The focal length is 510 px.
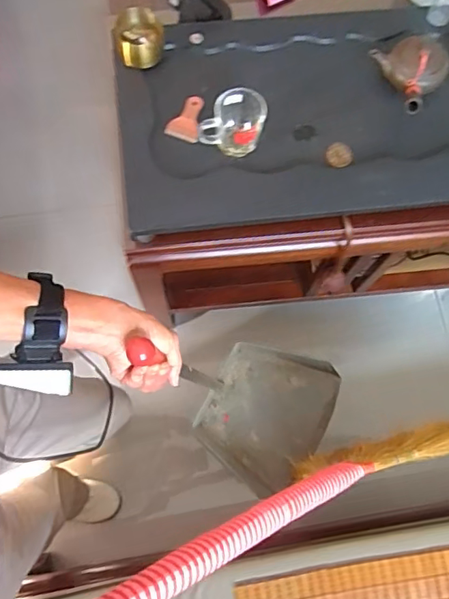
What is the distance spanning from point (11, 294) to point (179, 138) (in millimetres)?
465

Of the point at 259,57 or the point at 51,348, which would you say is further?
the point at 259,57

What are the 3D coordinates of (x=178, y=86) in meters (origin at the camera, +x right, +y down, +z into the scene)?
(-0.074, -0.340, 0.827)

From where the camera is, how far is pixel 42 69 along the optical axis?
61.29 inches

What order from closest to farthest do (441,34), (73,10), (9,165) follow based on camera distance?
(441,34) → (9,165) → (73,10)

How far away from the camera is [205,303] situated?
116.4 centimetres

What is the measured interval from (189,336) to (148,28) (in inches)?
27.68

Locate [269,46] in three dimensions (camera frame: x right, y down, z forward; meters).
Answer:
(0.073, -0.413, 0.848)

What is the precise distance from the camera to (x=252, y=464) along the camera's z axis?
105.6 cm

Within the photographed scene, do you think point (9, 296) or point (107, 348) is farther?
point (107, 348)

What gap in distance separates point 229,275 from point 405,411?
0.614 meters

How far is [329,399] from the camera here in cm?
103.6

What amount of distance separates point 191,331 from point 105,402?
555 millimetres

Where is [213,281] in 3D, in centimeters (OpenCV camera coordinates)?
(-2.4, -4.0, 112.0)

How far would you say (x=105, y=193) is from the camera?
1368mm

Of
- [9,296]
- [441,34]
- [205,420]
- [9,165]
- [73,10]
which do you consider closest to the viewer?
[9,296]

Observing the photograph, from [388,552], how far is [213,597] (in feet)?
0.901

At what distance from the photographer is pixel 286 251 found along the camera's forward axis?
2.836 ft

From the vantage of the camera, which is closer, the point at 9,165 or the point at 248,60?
the point at 248,60

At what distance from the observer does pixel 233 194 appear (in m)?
0.776

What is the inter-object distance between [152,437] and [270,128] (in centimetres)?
96.1

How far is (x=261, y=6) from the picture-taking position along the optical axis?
3.070ft

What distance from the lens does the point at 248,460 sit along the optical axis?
1062 mm
